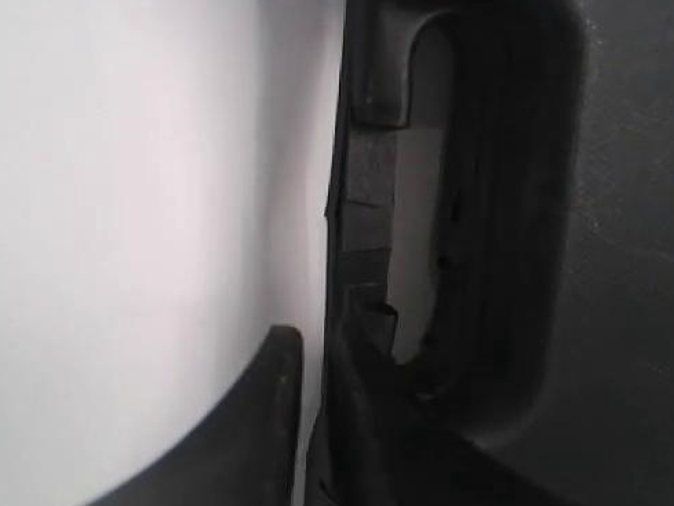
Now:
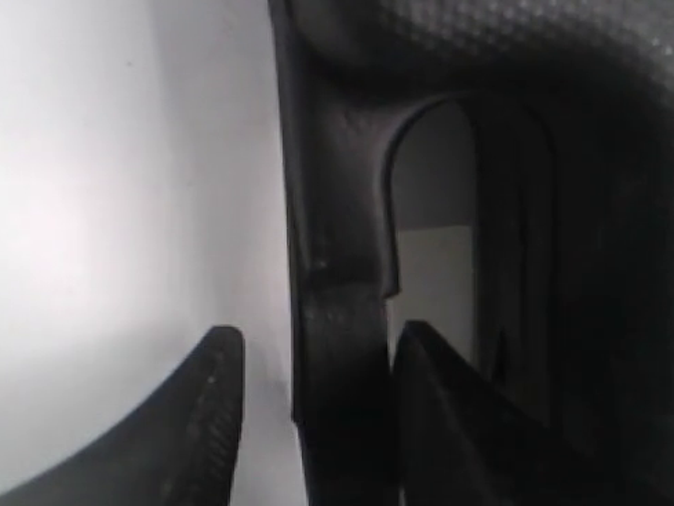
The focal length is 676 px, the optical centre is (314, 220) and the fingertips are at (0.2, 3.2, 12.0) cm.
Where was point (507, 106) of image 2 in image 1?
[485, 30]
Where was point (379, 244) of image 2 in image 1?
[402, 96]
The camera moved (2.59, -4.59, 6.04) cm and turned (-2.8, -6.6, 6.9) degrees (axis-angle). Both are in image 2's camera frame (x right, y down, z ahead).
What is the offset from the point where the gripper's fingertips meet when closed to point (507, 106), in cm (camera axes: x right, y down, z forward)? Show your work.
In image 1: (485, 30)
Lens distortion: small
With the camera's turn undone = (485, 30) rotated by (2.8, 6.6, -6.9) degrees = (546, -39)
Parallax in y = -39 − 106 = -145 px
Pixels from centre = -39 − 220 = -259 px
Depth = (focal length × move down − pixels from centre × move ahead) ÷ parallax = (676 × (-4.59) − (-259) × 6.04) ÷ (-145) = (-3102.84 − (-1564.36)) ÷ (-145) = -1538.48 ÷ (-145) = 10.6 cm
Right of the camera = (x − centre x) × depth ÷ focal length = (507 − 314) × 10.6 ÷ 676 = 3.0 cm
Down from the camera = (y − centre y) × depth ÷ focal length = (106 − 220) × 10.6 ÷ 676 = -1.8 cm
Offset = (right, down, depth) − fingertips = (3.0, -1.8, 10.6) − (0.2, 3.2, 12.0) = (2.8, -5.0, -1.4) cm
If I closed now, would that point be between the fingertips? no
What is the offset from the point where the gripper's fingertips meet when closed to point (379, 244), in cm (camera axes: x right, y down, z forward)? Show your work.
In image 1: (402, 96)
Lens distortion: small
With the camera's turn undone = (402, 96) rotated by (2.8, 6.6, -6.9) degrees = (466, 44)
Parallax in y = 44 − 244 = -200 px
Pixels from centre = 44 − 220 = -176 px
Depth = (focal length × move down − pixels from centre × move ahead) ÷ parallax = (676 × (-4.59) − (-176) × 6.04) ÷ (-200) = (-3102.84 − (-1063.04)) ÷ (-200) = -2039.8 ÷ (-200) = 10.2 cm
Right of the camera = (x − centre x) × depth ÷ focal length = (379 − 314) × 10.2 ÷ 676 = 1.0 cm
Down from the camera = (y − centre y) × depth ÷ focal length = (244 − 220) × 10.2 ÷ 676 = 0.4 cm
Offset = (right, down, depth) − fingertips = (1.0, 0.4, 10.2) − (0.2, 3.2, 12.0) = (0.8, -2.8, -1.8) cm
If I closed now, would that point be between the fingertips? no
